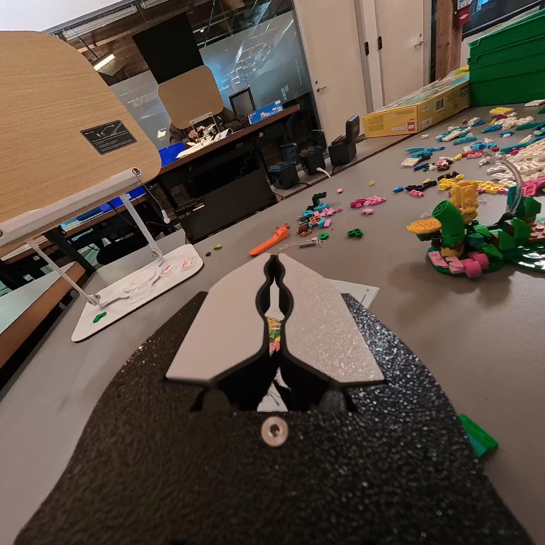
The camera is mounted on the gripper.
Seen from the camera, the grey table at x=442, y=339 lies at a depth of 15.7 centimeters.
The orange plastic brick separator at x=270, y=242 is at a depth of 35.9 centimeters.
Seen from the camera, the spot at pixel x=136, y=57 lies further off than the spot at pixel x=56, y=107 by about 255.1 centimeters.
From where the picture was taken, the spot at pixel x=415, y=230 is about 21.6 centimeters away.
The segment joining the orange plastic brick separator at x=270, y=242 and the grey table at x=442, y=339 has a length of 25.2 centimeters.
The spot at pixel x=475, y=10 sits 329.3 centimeters from the camera.
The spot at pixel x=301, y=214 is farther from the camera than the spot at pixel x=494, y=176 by 13.7 centimeters.
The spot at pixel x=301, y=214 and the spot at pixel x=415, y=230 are 23.1 centimeters apart.
